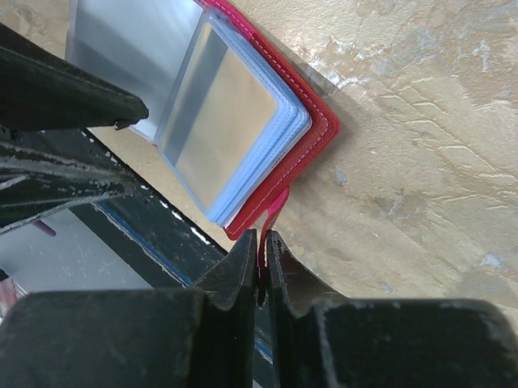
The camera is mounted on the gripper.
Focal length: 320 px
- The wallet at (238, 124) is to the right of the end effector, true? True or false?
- False
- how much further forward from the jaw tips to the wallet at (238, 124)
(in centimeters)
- 4.7 cm
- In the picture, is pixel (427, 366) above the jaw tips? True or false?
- False
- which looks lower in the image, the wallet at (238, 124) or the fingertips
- The fingertips
